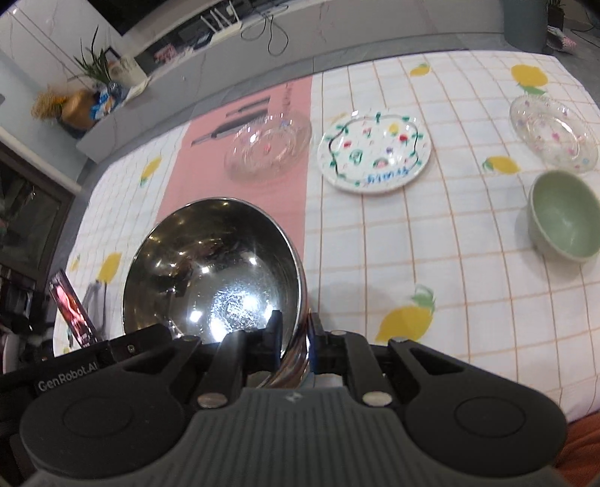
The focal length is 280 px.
Taking 400 millimetres as the threshold, is the spot at x=178, y=293 beyond it from the camera?
no
Give me the range from the camera to the spot at x=208, y=48. Report lengths in millimeters. Answer in a sentence.
That's 1142 millimetres.
Say the depth of the spot at x=329, y=444. Report lengths in millimeters. Tell me briefly.
Depth: 43 millimetres.
How far is the spot at x=182, y=146 from me, looking through this camera? Report lengths in millimeters. Answer in a sentence.
I'd say 523 millimetres.
